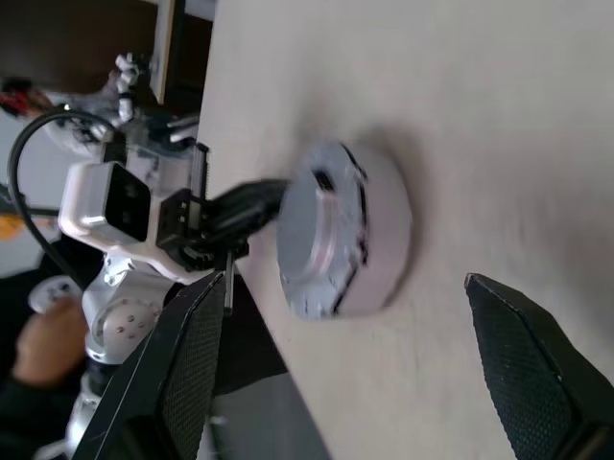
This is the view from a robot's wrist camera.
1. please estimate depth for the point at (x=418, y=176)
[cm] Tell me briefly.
Roughly 17.0 cm from the viewpoint.
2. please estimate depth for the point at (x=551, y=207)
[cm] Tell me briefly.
Roughly 11.6 cm from the viewpoint.
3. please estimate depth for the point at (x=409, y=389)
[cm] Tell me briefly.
Roughly 16.2 cm from the viewpoint.
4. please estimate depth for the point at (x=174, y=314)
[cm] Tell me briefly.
Roughly 8.0 cm from the viewpoint.
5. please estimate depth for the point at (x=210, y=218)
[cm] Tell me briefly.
Roughly 24.6 cm from the viewpoint.
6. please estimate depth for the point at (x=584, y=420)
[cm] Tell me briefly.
Roughly 6.0 cm from the viewpoint.
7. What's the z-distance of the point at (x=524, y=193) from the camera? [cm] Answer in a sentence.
It's about 12.5 cm away.
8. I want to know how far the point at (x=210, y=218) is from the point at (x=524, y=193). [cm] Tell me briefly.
Estimated: 18.0 cm.
